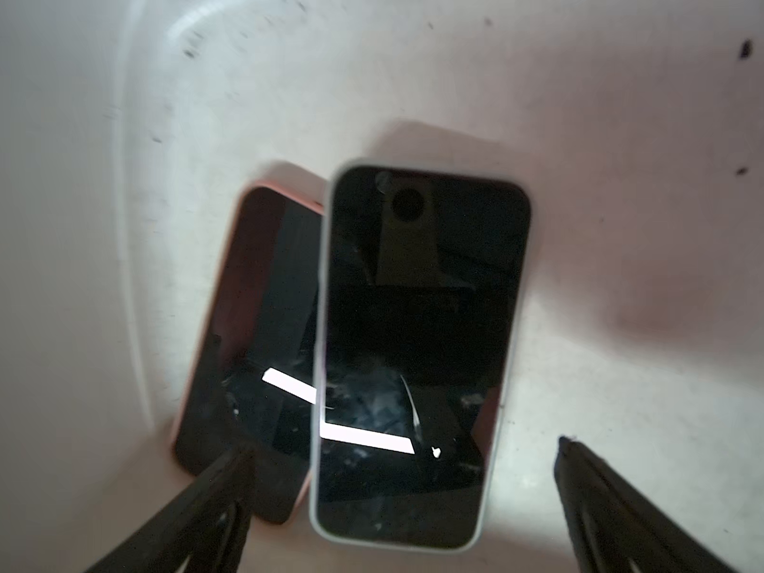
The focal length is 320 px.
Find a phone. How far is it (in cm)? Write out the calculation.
Location: (393, 452)
Edge pixels: (388, 545), (432, 171)
Size in pixels = sqrt((432 - 388)^2 + (545 - 171)^2) = 377 px
Real size ≈ 15.6 cm
Depth = focal length * real size / size in pixels = 320 * 15.6 / 377 = 13.2 cm
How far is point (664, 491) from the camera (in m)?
0.13
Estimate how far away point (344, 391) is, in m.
0.14
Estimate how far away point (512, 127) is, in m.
0.12
